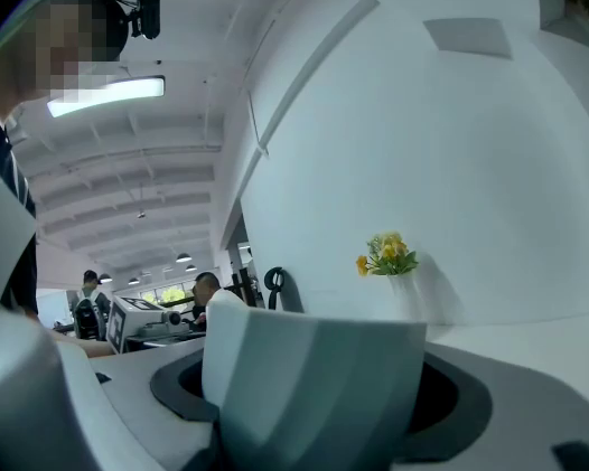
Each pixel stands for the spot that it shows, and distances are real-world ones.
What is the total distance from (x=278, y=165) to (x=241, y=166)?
788mm

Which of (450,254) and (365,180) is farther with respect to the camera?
(365,180)

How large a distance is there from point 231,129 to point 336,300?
237.2 cm

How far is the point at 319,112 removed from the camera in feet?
2.53

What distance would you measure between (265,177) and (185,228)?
4.24m

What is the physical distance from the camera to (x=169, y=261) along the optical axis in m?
4.66

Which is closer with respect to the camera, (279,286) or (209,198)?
(279,286)

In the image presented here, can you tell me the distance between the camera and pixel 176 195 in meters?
3.80

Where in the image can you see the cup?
(314, 403)

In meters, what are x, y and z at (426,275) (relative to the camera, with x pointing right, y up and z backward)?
(0.425, -0.126, -0.441)

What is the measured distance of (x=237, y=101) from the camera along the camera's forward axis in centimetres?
170.7

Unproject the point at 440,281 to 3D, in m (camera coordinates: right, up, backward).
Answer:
(0.451, -0.137, -0.399)

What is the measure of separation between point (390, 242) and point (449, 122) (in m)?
0.40

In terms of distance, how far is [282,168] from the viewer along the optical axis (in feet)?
3.78

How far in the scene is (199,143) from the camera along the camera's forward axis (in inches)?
93.19

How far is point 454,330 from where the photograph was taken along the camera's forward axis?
1.084ft

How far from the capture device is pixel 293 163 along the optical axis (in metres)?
1.03
